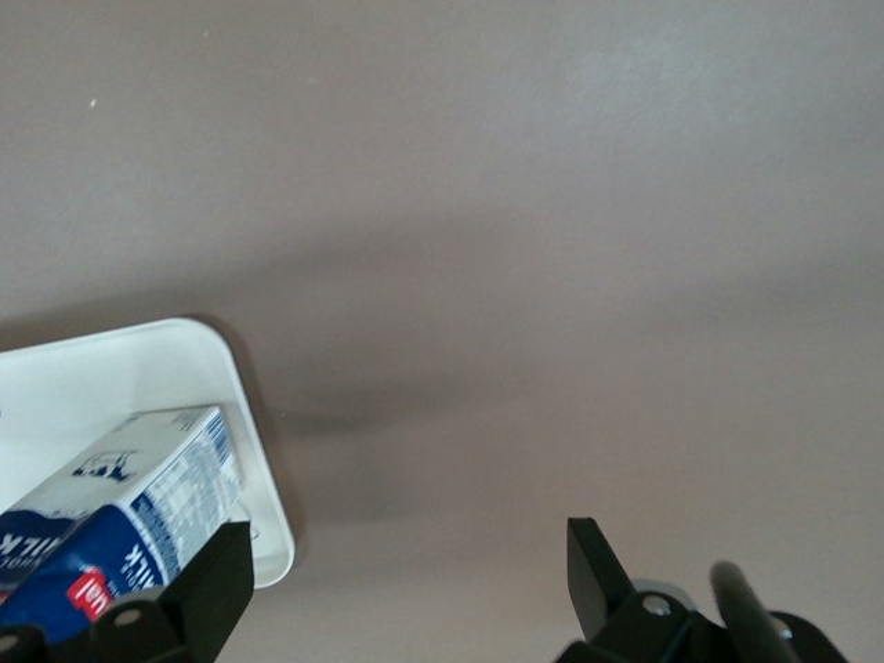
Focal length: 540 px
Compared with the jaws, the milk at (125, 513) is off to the left.
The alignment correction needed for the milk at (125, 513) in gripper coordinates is 15.4 cm left and 4.6 cm down.
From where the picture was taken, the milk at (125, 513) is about 27.4 cm away.
